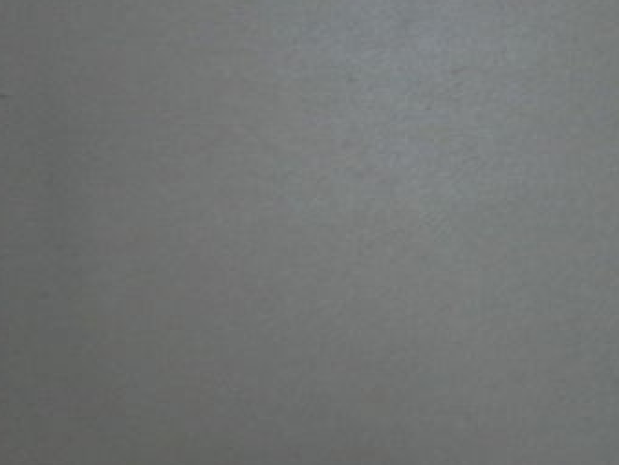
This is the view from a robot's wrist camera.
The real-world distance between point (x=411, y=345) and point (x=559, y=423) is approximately 5 cm.
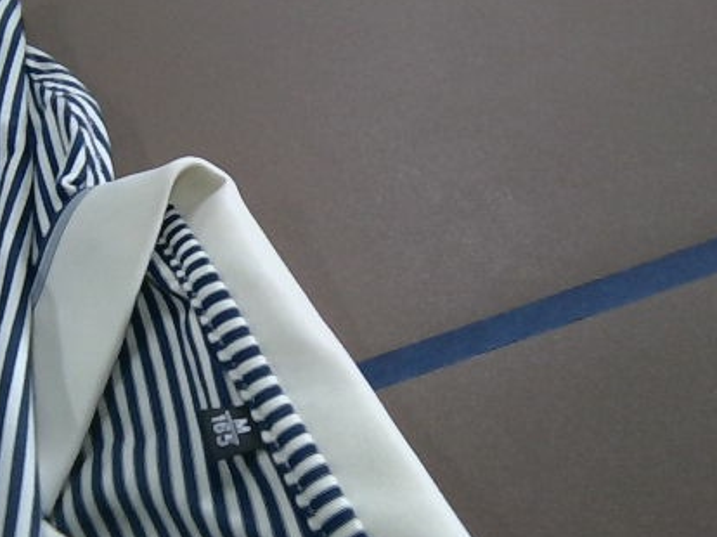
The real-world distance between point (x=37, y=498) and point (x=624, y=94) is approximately 23 cm.
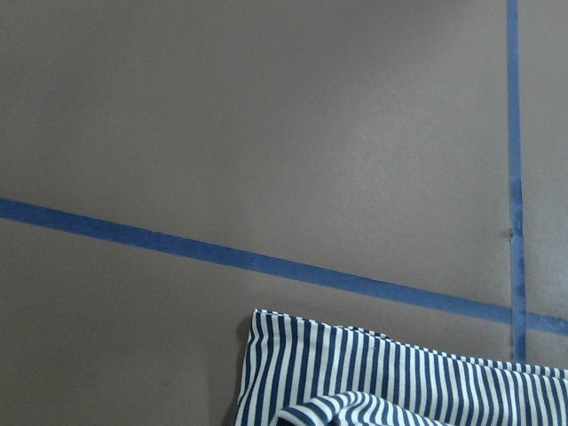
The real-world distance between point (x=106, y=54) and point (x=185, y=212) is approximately 11 cm.
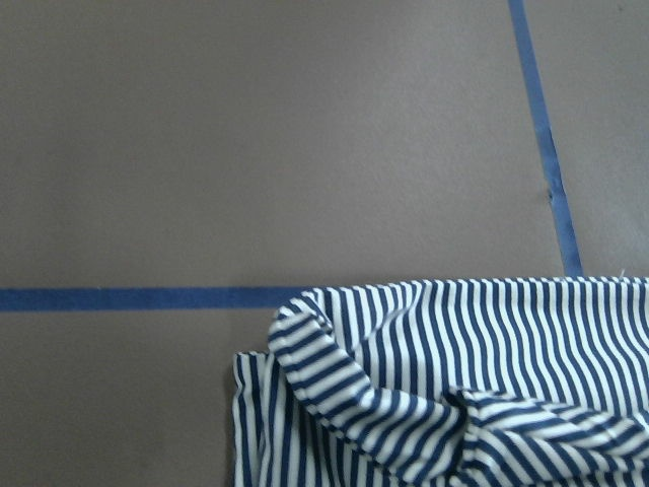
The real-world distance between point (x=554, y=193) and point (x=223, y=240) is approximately 17 cm.
